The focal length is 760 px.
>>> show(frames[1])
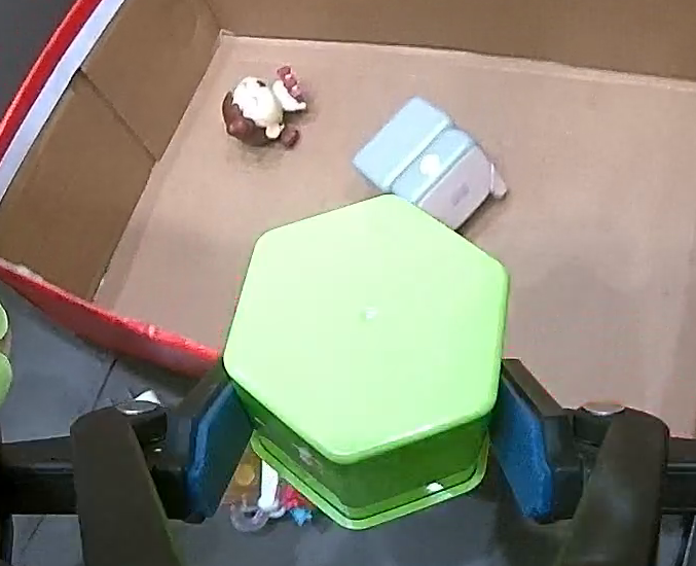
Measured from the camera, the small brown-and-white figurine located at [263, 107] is 0.381 m away.
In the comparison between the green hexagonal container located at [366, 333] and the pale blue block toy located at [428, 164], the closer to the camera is the green hexagonal container.
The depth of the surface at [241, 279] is 0.377 m.
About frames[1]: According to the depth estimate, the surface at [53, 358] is 0.377 m from the camera.
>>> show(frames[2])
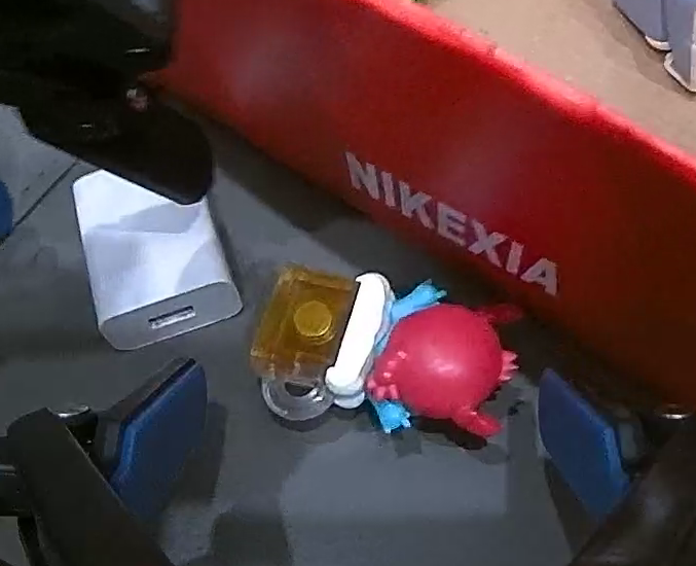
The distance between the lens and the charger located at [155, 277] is 0.194 m.
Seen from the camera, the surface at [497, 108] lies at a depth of 0.116 m.
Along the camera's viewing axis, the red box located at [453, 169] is 0.147 m out.
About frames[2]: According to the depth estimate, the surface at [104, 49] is 0.102 m from the camera.
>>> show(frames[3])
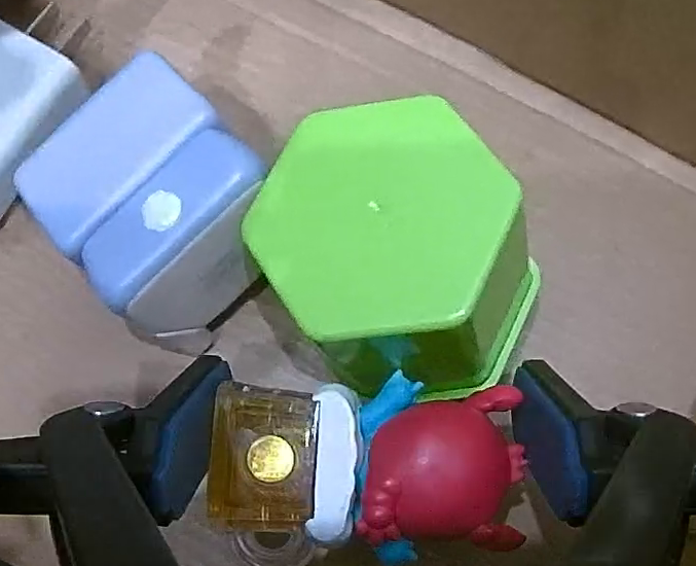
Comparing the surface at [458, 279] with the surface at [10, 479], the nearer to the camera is the surface at [10, 479].
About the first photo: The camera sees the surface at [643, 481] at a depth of 0.078 m.
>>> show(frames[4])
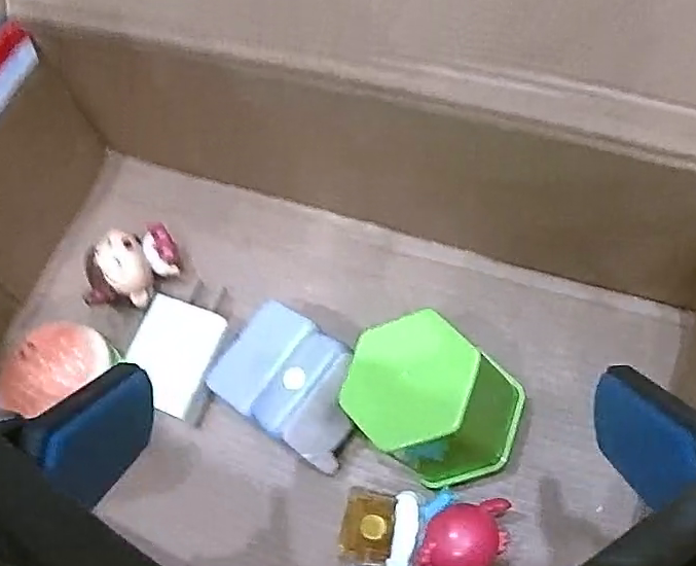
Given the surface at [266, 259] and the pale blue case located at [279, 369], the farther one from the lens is the surface at [266, 259].
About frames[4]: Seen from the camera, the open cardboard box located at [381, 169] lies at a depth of 0.278 m.
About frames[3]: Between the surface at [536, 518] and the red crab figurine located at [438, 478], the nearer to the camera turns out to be the red crab figurine located at [438, 478].
